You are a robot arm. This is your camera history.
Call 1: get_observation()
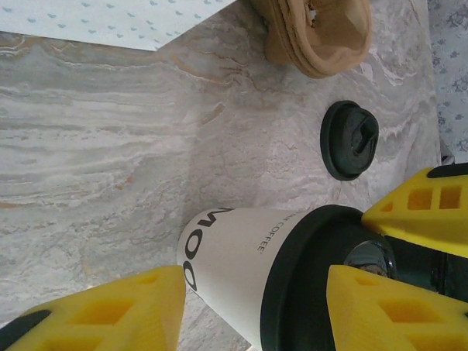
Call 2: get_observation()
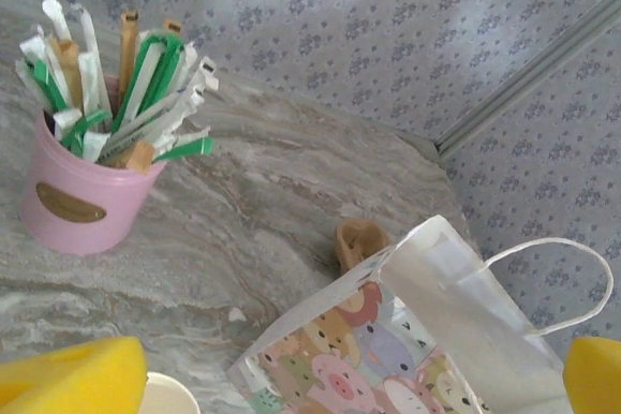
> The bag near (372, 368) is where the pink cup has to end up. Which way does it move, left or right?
Right.
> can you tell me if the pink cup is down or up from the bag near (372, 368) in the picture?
Up.
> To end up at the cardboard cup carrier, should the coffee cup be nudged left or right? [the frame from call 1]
Right.
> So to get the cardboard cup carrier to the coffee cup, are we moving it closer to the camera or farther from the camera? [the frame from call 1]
Closer.
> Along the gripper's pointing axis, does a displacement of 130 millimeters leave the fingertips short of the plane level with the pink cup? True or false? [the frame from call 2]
True.
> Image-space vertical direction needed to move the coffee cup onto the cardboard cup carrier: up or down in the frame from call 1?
Up.
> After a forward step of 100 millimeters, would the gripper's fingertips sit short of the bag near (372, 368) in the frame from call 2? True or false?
True.
